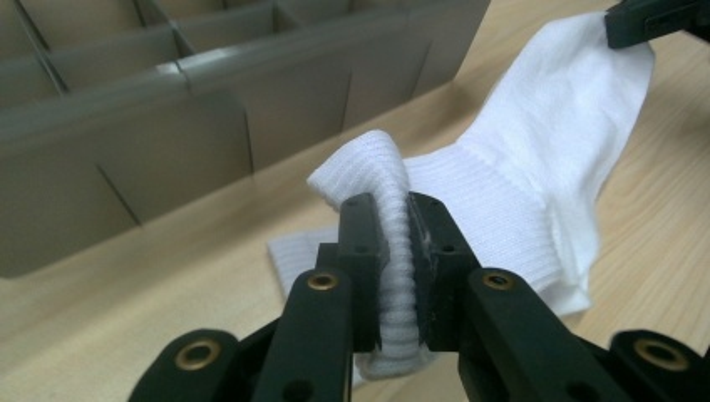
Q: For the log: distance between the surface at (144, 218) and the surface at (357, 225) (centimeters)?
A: 12.7 centimeters
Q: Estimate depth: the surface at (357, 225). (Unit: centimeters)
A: 8.8 centimeters
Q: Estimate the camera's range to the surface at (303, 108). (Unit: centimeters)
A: 17.9 centimeters
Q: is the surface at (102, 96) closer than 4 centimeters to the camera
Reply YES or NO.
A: NO
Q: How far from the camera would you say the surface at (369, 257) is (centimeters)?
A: 7.6 centimeters
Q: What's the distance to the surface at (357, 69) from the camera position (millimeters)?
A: 182 millimeters
